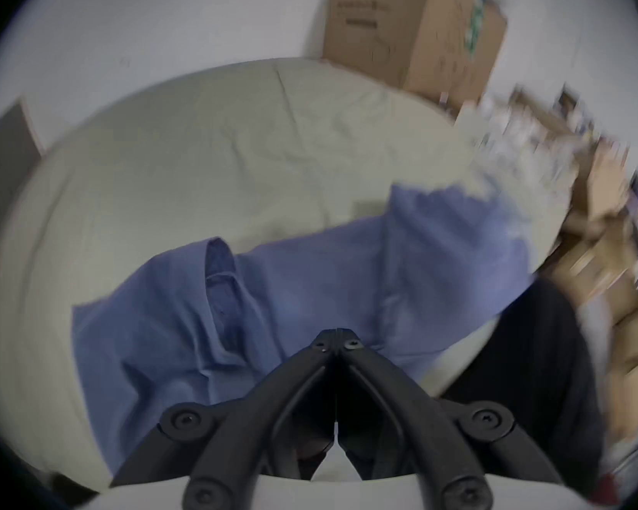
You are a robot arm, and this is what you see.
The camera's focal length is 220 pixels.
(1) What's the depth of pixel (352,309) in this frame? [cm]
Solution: 16.5 cm.
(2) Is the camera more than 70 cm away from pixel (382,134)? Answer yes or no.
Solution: No.
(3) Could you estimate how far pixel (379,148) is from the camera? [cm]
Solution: 29.9 cm.
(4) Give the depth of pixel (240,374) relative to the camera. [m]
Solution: 0.142 m.
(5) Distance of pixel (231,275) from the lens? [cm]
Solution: 16.3 cm.
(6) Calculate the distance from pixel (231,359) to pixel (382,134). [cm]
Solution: 38.2 cm.
